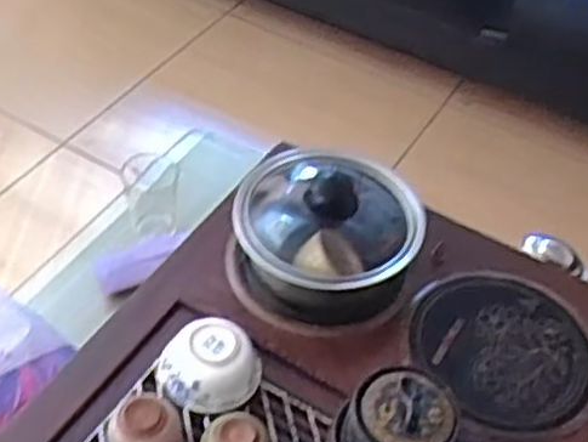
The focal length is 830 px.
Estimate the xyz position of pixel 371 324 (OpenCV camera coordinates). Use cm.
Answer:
(8.0, 10.7, 85.7)

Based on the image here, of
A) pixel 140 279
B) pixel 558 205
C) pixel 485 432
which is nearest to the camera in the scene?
pixel 485 432

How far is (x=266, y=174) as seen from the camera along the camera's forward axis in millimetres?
910

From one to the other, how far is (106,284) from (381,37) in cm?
105.7

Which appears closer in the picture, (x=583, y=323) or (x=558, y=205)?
(x=583, y=323)

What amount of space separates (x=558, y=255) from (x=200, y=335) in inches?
21.32

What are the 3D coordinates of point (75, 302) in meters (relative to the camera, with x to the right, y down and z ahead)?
(-0.259, 0.097, 0.971)

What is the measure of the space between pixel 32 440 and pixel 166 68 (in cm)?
125.4

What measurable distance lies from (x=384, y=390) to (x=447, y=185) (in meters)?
1.236

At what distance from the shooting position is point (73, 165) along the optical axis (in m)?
1.601

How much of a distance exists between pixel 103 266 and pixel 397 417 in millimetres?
464

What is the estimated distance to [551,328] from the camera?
2.814ft

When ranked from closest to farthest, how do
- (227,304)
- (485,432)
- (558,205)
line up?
(485,432)
(227,304)
(558,205)

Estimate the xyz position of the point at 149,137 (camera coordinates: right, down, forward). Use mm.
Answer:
(-278, -160, 1581)

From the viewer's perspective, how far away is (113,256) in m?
0.977

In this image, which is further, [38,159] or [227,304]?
[38,159]

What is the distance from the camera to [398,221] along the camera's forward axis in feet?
2.828

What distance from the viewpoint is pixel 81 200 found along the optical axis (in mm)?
1562

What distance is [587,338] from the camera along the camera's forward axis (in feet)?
2.803

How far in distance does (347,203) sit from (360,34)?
1.074 metres

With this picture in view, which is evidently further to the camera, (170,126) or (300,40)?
(300,40)

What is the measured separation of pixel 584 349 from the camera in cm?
84.5

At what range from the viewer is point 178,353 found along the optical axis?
0.769 metres
